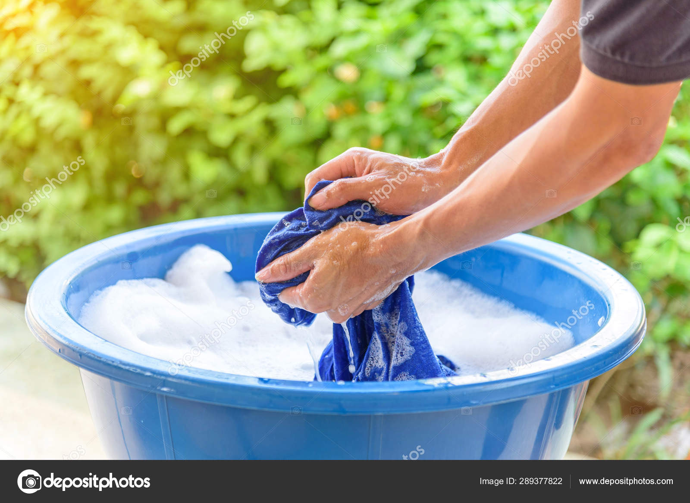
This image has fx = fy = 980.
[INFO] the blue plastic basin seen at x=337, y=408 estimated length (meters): 0.550
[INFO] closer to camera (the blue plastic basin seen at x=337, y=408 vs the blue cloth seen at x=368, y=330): blue plastic basin
